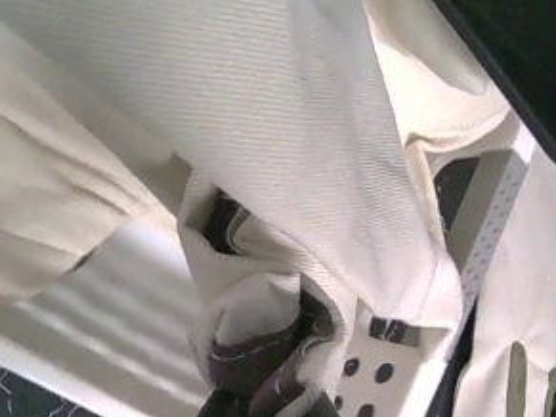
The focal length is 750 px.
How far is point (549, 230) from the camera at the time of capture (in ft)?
1.307

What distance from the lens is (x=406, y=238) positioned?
6.10 inches

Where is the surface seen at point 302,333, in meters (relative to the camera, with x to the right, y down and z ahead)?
(0.005, 0.023, 0.137)

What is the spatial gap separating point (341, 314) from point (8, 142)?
119mm

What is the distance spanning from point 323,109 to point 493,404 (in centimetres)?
27.3

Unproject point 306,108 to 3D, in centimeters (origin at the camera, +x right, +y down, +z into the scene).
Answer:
(0.5, -1.7, 13.0)

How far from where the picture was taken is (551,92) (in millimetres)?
158

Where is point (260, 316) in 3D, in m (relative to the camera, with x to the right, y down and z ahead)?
(-0.003, 0.019, 0.132)

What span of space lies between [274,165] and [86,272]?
0.137 metres

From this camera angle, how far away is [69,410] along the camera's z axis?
25.3 centimetres

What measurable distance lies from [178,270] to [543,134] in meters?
0.147

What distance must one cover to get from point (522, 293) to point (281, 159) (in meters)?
0.285

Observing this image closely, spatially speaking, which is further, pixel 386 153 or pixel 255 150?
pixel 386 153

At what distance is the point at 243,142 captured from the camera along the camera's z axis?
124 mm

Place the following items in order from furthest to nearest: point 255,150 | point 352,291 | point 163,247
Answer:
point 163,247 > point 352,291 > point 255,150

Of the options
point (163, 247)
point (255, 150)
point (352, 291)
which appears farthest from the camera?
point (163, 247)

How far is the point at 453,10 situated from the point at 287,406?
93 millimetres

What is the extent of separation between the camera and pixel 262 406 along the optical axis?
0.397 feet

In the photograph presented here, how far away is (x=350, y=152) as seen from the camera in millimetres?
143

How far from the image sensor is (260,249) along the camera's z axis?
0.138 meters

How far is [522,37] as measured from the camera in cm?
15.9

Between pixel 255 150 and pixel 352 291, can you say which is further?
pixel 352 291
